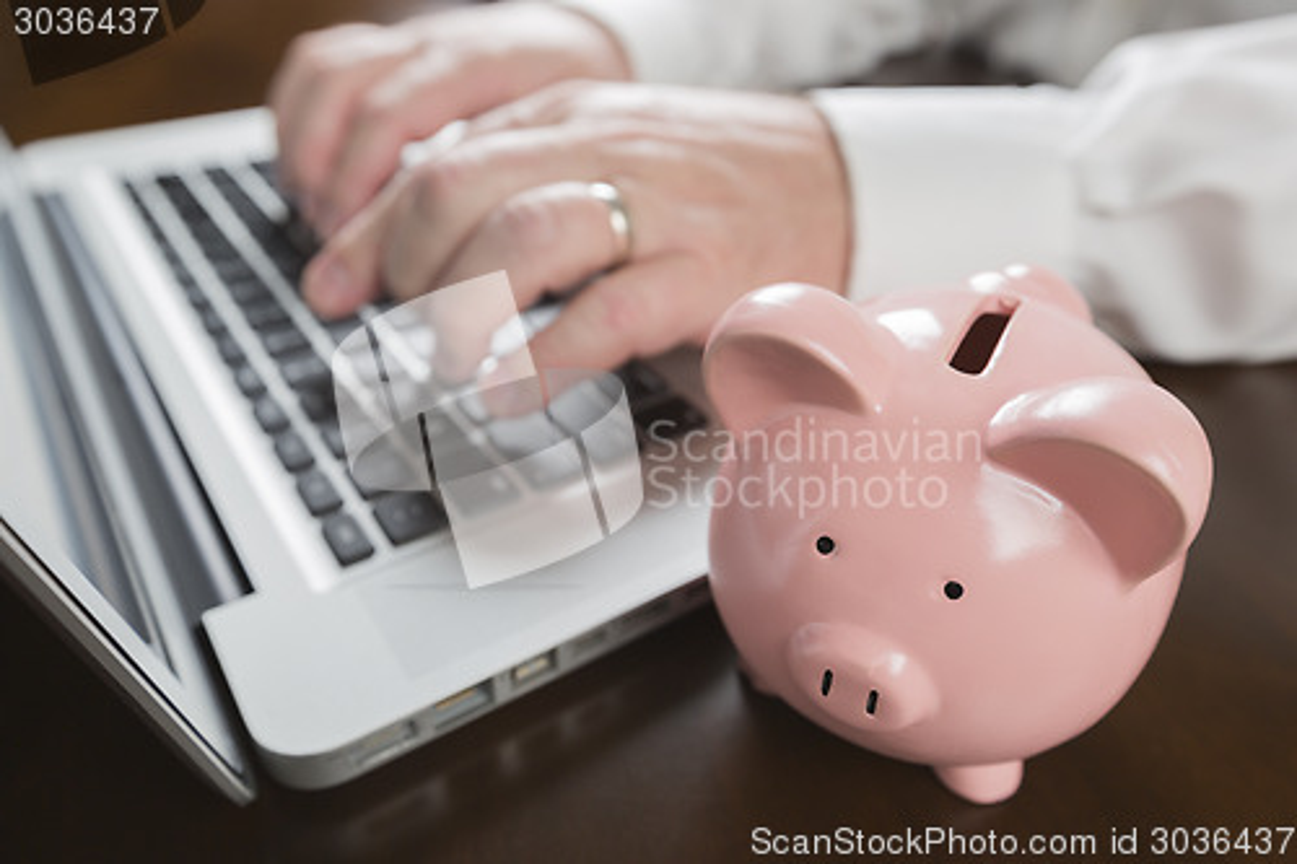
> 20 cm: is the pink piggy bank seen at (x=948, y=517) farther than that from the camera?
Yes.
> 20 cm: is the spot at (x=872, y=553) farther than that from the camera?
Yes.
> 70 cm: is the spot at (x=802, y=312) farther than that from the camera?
No.
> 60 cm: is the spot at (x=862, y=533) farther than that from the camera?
No.
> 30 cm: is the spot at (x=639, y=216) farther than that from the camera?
Yes.
